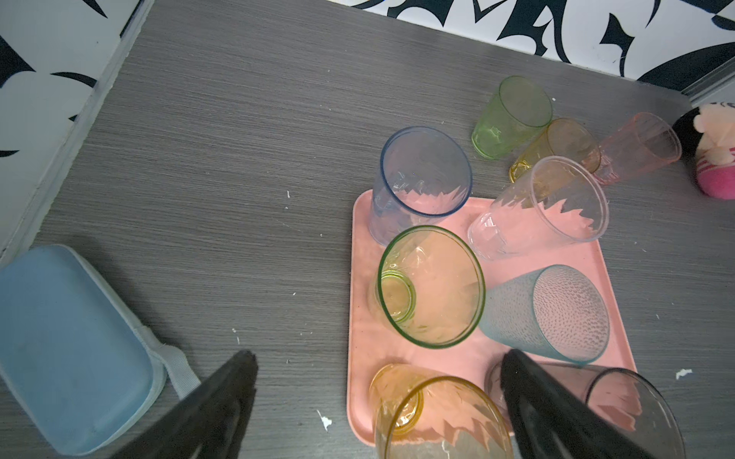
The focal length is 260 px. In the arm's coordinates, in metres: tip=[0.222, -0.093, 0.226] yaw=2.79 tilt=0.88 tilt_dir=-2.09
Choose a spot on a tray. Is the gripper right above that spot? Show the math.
Tray: at (379, 348)
Where the gripper would land: (337, 345)
Offset right in the image ≈ 0.048 m
Offset up in the image ≈ -0.003 m
Image right, in the arm's axes = (cos(yaw), sin(yaw)) = (cos(2.79), sin(2.79)) = (-0.939, 0.344)
Image up, in the arm's axes = (-sin(yaw), cos(yaw)) = (-0.344, -0.939)
Move = offset right · image right + offset up · image up = 0.048 · (-0.939, 0.344) + (-0.003) · (-0.344, -0.939) = (-0.044, 0.019) m
Target = tip + move = (0.222, -0.093) + (-0.044, 0.019) = (0.178, -0.074) m
Distance to move = √((-0.044)² + 0.019²) = 0.048 m
Lined up (within 0.02 m)? 0.048 ≥ 0.02, so no
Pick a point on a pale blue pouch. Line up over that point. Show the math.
Pale blue pouch: at (82, 360)
Where the gripper would land: (337, 345)
Offset right in the image ≈ -0.212 m
Offset up in the image ≈ -0.005 m
Image right, in the arm's axes = (cos(yaw), sin(yaw)) = (cos(2.79), sin(2.79)) = (-0.939, 0.344)
Image up, in the arm's axes = (-sin(yaw), cos(yaw)) = (-0.344, -0.939)
Move = offset right · image right + offset up · image up = -0.212 · (-0.939, 0.344) + (-0.005) · (-0.344, -0.939) = (0.201, -0.068) m
Target = tip + move = (0.222, -0.093) + (0.201, -0.068) = (0.423, -0.161) m
Distance to move = √(0.201² + (-0.068)²) = 0.212 m
Already lined up (within 0.02 m)? 0.212 ≥ 0.02, so no
